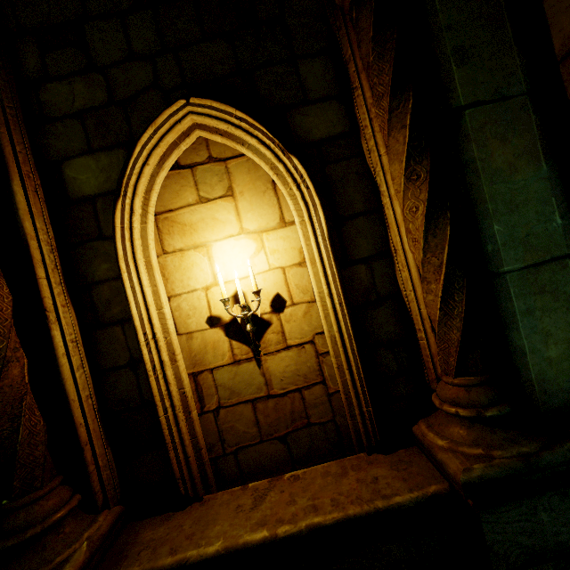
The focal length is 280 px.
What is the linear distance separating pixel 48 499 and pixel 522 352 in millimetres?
4298

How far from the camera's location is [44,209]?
2855 millimetres

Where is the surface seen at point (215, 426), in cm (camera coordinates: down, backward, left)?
(154, -312, 75)

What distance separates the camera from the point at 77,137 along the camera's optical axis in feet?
9.50

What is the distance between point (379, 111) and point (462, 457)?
3103 millimetres

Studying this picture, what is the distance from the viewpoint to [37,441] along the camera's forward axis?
8.61ft

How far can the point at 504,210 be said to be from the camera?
236cm

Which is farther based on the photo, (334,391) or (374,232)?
(334,391)

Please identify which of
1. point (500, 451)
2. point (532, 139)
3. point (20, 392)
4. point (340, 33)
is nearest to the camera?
point (500, 451)

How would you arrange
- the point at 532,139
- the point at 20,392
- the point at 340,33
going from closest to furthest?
the point at 532,139, the point at 20,392, the point at 340,33

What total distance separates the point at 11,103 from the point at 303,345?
3.84m

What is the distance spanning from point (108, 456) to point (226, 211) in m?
2.78

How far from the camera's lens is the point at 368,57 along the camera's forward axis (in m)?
2.67

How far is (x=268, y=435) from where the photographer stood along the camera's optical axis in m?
3.12

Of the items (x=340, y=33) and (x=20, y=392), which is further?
(x=340, y=33)

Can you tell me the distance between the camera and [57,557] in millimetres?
2324

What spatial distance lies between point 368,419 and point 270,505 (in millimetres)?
1218

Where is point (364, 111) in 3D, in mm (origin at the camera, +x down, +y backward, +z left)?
(-1743, -2867, -802)

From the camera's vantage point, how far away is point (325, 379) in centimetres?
313

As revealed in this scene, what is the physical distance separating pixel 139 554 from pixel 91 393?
57.7 inches

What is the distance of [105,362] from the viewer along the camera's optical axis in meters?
2.89

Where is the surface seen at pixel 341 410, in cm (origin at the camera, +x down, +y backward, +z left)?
(138, -314, -62)
